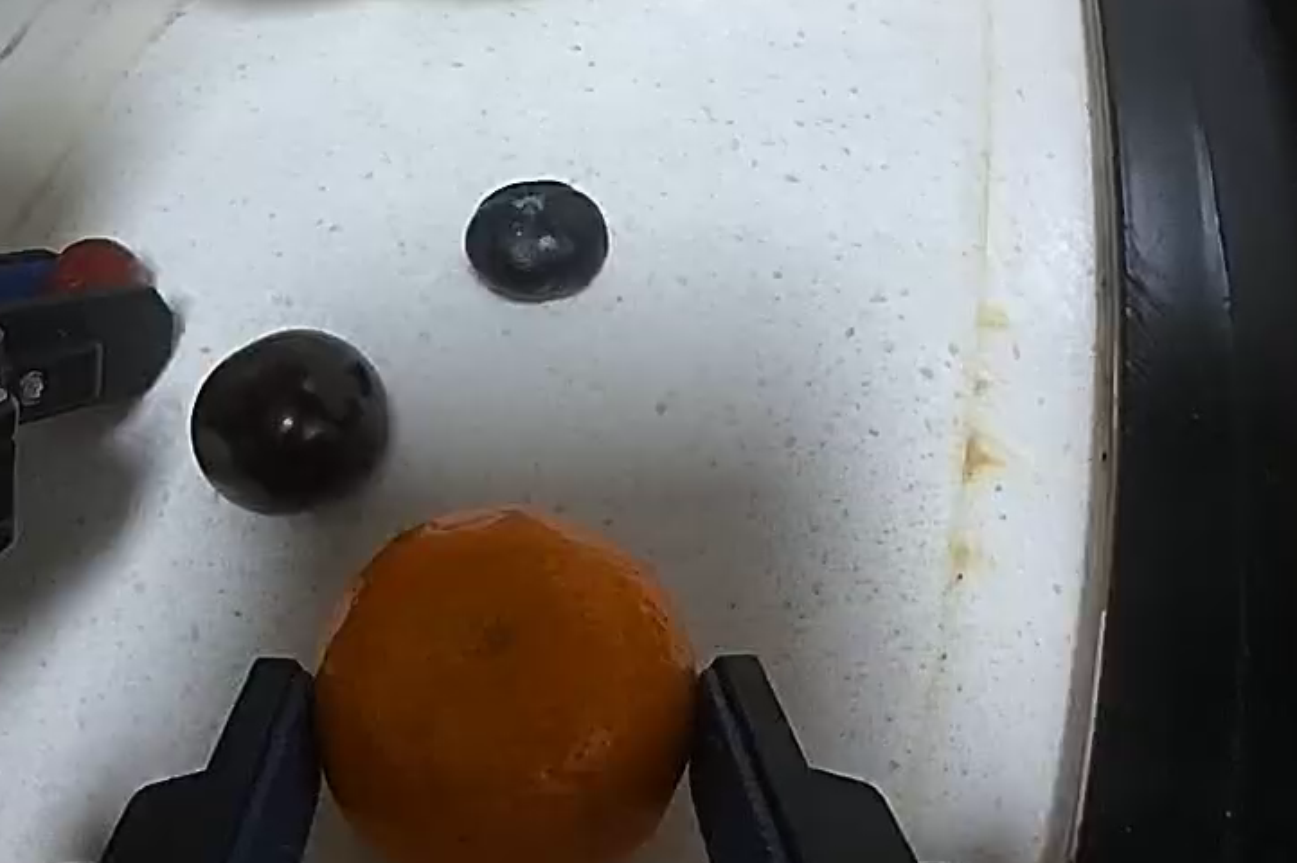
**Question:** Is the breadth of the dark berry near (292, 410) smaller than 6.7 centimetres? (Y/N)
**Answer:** Y

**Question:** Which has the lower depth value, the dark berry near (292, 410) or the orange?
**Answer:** the orange

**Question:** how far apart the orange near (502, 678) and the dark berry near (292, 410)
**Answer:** 5.7 centimetres

